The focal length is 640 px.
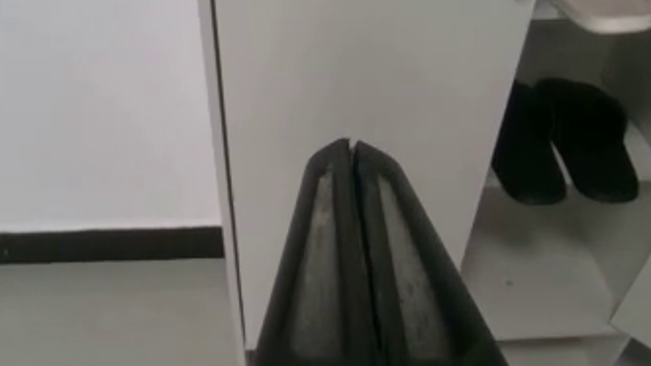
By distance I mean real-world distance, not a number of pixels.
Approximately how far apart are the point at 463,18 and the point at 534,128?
33.8cm

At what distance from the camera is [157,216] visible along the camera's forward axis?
1117mm

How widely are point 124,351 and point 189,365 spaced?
113 millimetres

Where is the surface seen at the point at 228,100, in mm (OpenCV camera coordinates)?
(-91, -76, 583)

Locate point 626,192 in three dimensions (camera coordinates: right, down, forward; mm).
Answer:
(367, 12, 801)

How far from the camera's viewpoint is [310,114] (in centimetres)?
61.2

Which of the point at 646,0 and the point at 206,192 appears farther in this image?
the point at 206,192

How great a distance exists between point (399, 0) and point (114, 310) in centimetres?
79.8

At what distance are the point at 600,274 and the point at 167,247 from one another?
0.73m

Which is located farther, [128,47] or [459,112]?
[128,47]

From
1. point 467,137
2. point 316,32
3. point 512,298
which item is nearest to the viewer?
point 316,32

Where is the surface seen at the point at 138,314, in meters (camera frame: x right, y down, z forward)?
(-0.330, 0.229, 1.100)

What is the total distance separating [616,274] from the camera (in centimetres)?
96.4

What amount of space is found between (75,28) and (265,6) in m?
0.45

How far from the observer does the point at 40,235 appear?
1108 millimetres

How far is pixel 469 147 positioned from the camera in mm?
673

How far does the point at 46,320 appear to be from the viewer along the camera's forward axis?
108.0cm

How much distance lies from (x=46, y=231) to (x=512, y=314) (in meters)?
0.79

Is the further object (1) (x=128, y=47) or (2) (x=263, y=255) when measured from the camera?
(1) (x=128, y=47)

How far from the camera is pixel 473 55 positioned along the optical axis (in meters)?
0.59

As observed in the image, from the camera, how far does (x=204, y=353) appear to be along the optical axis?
3.476 feet

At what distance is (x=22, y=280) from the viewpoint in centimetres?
112.6

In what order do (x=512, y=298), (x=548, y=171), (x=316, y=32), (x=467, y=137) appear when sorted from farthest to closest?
(x=512, y=298)
(x=548, y=171)
(x=467, y=137)
(x=316, y=32)
